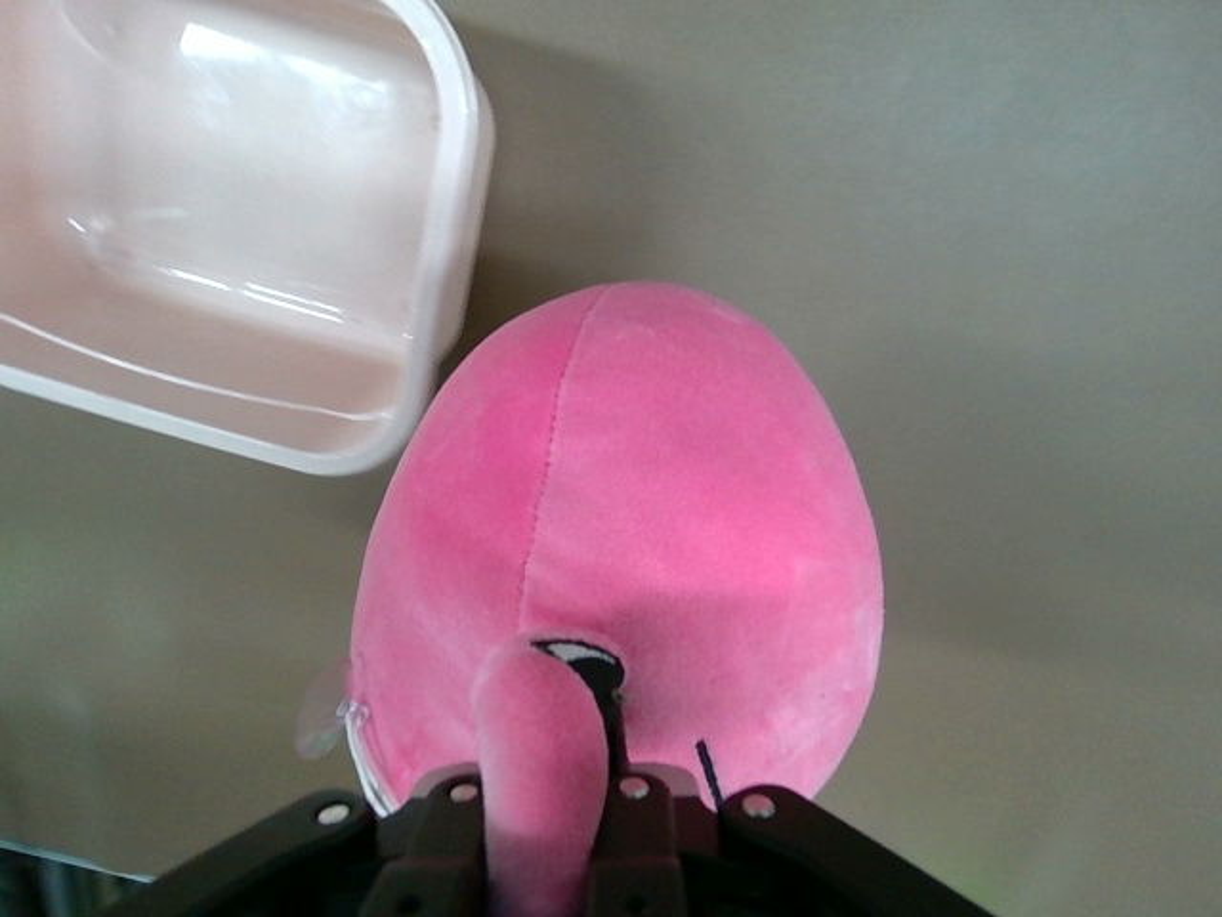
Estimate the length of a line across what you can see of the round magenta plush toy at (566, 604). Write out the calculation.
Physical span: about 13.8 cm
Opposite edges: (356, 710), (851, 462)
Span in the image = sqrt((851 - 356)^2 + (710 - 462)^2) = 554 px
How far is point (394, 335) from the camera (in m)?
0.481
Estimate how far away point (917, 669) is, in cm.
55.0
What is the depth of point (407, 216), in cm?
46.1
